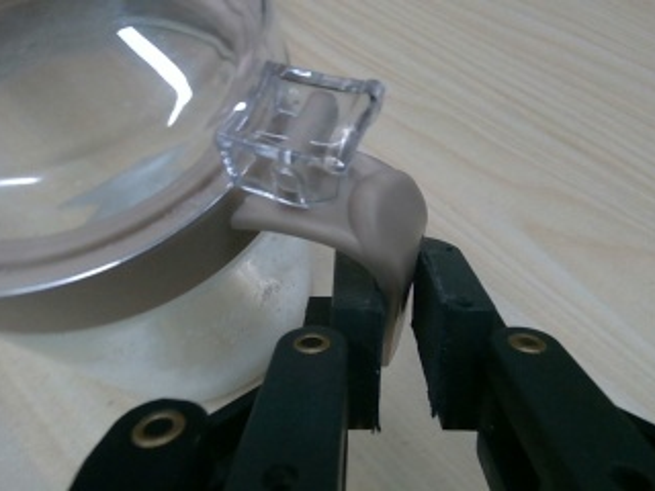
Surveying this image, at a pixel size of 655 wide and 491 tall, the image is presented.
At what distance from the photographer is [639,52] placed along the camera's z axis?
219 millimetres

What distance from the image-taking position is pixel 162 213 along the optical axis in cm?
8.5

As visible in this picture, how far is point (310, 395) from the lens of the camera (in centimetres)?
6.0

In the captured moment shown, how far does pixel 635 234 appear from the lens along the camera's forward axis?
0.549 ft

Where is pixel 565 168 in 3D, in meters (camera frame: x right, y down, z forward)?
(0.102, -0.033, 0.183)

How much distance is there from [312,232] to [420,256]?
25mm

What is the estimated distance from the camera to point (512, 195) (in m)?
0.18

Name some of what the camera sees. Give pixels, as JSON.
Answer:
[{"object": "clear plastic latch", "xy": [301, 131]}]

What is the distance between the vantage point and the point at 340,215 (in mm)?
85

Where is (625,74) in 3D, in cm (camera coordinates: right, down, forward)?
(14.8, -8.5, 21.1)

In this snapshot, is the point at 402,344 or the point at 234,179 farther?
the point at 402,344

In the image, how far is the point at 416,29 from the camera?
0.744ft

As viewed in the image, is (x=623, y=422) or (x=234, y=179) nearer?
(x=623, y=422)

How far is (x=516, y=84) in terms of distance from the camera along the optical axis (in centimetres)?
20.7

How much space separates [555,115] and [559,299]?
0.304 feet

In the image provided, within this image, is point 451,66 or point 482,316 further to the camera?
point 451,66

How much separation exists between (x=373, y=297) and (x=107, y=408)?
10.5 cm

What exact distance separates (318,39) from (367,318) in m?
0.19
